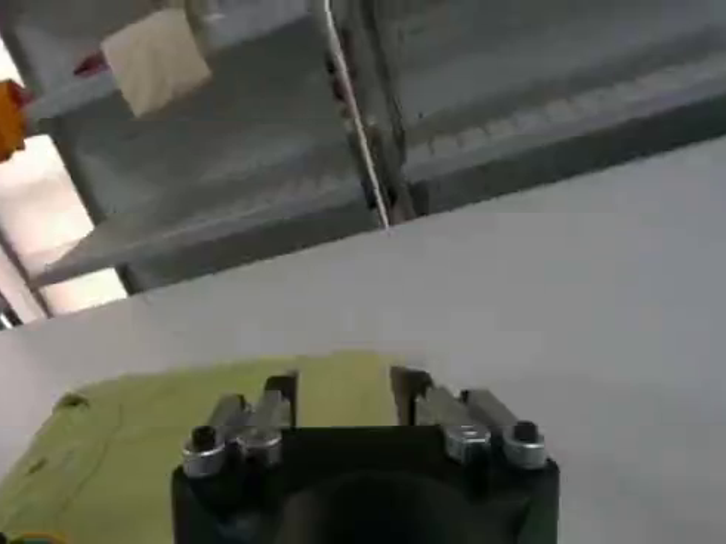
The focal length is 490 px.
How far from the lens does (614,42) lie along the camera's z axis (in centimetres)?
121.5

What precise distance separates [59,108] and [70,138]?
437 millimetres

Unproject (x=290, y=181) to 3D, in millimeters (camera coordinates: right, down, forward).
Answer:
(-184, -228, 1230)

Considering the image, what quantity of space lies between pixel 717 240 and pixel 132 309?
1.967ft

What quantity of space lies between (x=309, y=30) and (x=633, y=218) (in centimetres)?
105.8

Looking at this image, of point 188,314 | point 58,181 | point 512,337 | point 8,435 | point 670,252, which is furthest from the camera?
point 58,181

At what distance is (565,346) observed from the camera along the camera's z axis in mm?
322

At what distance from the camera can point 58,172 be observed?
1.712 meters

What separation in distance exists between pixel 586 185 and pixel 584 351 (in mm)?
265

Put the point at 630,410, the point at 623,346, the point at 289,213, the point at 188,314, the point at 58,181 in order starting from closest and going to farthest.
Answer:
the point at 630,410 → the point at 623,346 → the point at 188,314 → the point at 289,213 → the point at 58,181

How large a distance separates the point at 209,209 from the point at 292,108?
370 mm

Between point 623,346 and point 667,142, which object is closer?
point 623,346

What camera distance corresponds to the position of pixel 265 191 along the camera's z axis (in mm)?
1222

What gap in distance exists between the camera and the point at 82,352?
53.1 cm

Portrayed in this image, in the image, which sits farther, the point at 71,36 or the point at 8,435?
the point at 71,36

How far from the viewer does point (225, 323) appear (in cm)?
49.1

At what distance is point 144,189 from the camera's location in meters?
1.479

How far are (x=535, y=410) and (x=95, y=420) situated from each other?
33.3cm

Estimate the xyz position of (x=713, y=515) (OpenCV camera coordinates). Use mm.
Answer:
(146, 102, 209)

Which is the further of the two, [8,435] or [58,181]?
[58,181]

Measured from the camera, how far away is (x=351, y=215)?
1.421m

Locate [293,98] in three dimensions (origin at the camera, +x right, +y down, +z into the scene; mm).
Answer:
(-191, -471, 1331)

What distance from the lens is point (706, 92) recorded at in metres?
0.911
